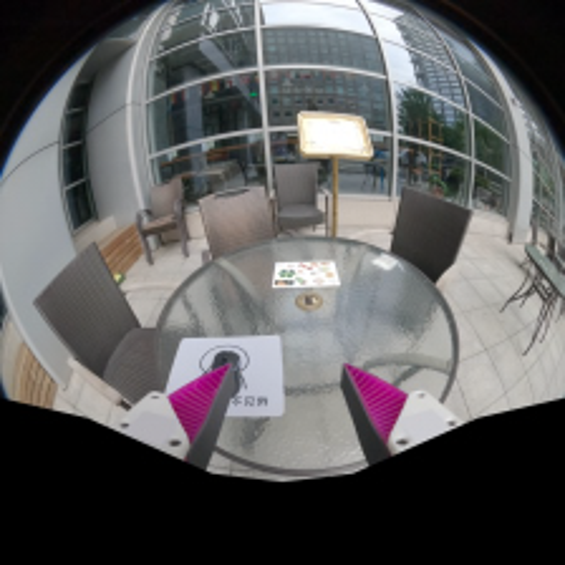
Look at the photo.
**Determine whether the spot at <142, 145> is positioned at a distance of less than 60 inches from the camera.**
no

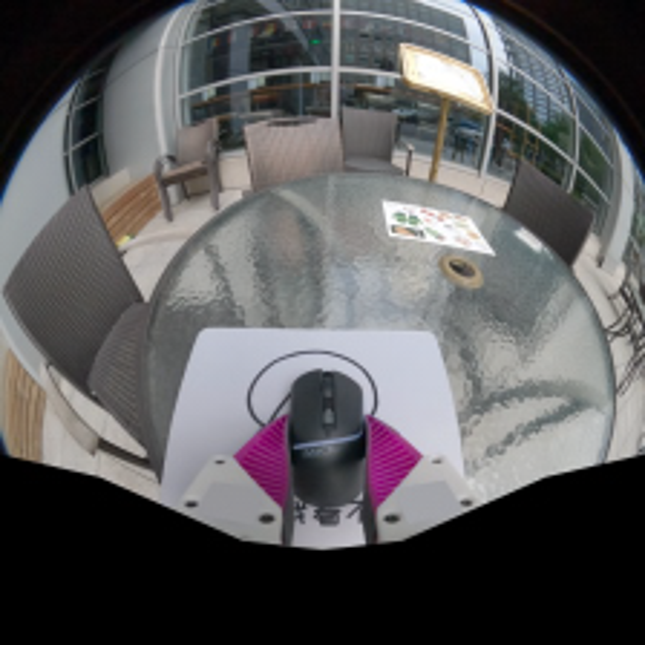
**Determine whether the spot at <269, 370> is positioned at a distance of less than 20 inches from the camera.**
yes

